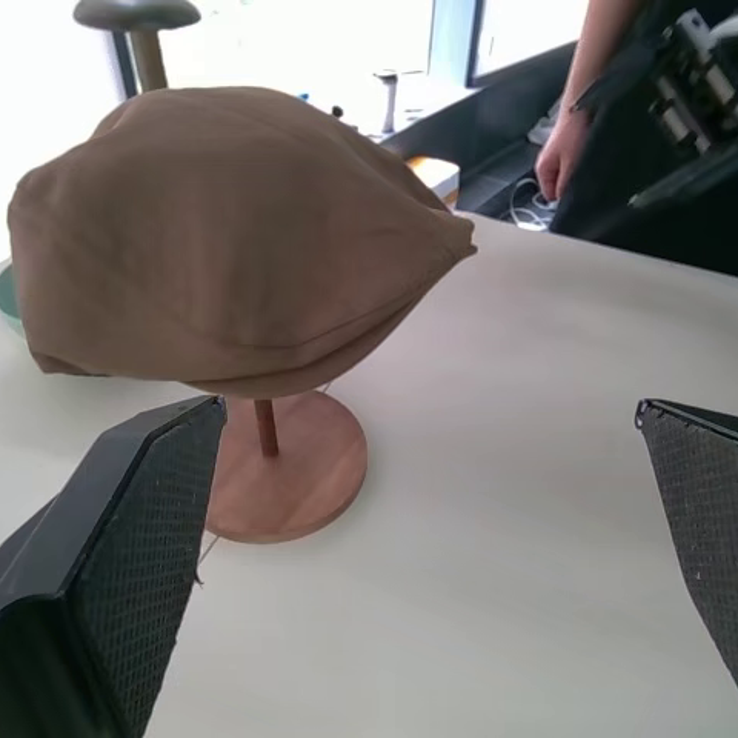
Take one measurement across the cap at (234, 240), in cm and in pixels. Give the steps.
Real span ≈ 20.0 cm
Edges: (8, 211), (451, 269)
Span in the image = √((451 − 8)² + (269 − 211)²) = 447 px
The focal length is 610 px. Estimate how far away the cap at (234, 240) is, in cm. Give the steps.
Depth = focal length × real span / span in the image = 610 × 20.0 / 447 = 27.3 cm
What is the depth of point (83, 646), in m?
0.060
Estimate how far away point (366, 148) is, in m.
0.302
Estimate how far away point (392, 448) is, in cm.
45.4
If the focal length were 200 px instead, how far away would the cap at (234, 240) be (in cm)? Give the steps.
Depth = focal length × real span / span in the image = 200 × 20.0 / 447 = 8.9 cm
